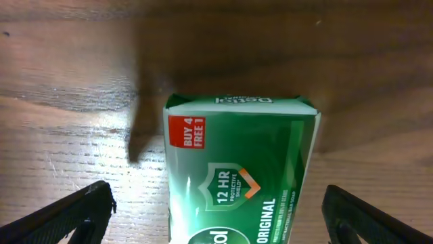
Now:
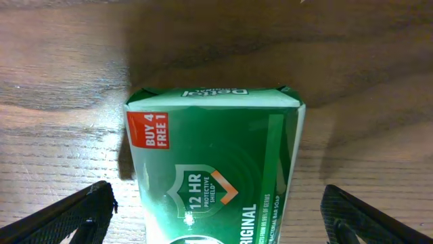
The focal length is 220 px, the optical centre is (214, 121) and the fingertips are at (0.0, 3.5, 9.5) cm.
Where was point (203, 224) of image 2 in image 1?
[227, 216]
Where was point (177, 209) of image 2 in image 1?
[206, 203]
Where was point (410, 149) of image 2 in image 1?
[405, 153]
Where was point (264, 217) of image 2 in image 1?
[281, 210]
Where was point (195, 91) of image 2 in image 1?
[224, 98]
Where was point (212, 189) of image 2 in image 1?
[238, 185]
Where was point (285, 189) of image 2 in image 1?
[299, 186]
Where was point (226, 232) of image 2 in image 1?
[247, 224]
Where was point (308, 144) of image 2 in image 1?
[316, 147]
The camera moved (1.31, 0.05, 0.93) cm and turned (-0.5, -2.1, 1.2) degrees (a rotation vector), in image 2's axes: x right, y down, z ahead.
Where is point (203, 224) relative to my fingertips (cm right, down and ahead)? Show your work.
In image 1: (227, 216)
Lens distortion: small
With the camera's turn undone = (227, 216) rotated by (0.5, 2.1, -1.2) degrees = (237, 214)
Parallax in x = 237 - 203 = 34 px
Pixels from centre = 237 - 214 = 23 px
Depth = (focal length * move right - pixels from centre * move ahead) / parallax = (220 * 1.31 - 23 * 0.93) / 34 = (288.2 - 21.39) / 34 = 266.81 / 34 = 7.8 cm
Right of the camera = (x - centre x) * depth / focal length = (203 - 214) * 7.8 / 220 = -0.4 cm
Down from the camera = (y - centre y) * depth / focal length = (224 - 121) * 7.8 / 220 = 3.7 cm
From the fingertips = (right, down, depth) - fingertips = (-0.4, 3.7, 7.8) - (0.0, 3.5, 9.5) = (-0.4, 0.2, -1.7) cm
Is that point where the fingertips would close? yes
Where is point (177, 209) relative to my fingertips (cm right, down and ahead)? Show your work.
In image 1: (206, 203)
Lens distortion: small
With the camera's turn undone = (206, 203) rotated by (0.5, 2.1, -1.2) degrees = (216, 201)
Parallax in x = 216 - 177 = 39 px
Pixels from centre = 216 - 214 = 2 px
Depth = (focal length * move right - pixels from centre * move ahead) / parallax = (220 * 1.31 - 2 * 0.93) / 39 = (288.2 - 1.86) / 39 = 286.34 / 39 = 7.3 cm
Right of the camera = (x - centre x) * depth / focal length = (177 - 214) * 7.3 / 220 = -1.2 cm
Down from the camera = (y - centre y) * depth / focal length = (209 - 121) * 7.3 / 220 = 2.9 cm
From the fingertips = (right, down, depth) - fingertips = (-1.2, 2.9, 7.3) - (0.0, 3.5, 9.5) = (-1.2, -0.6, -2.2) cm
Is that point where the fingertips would close? maybe
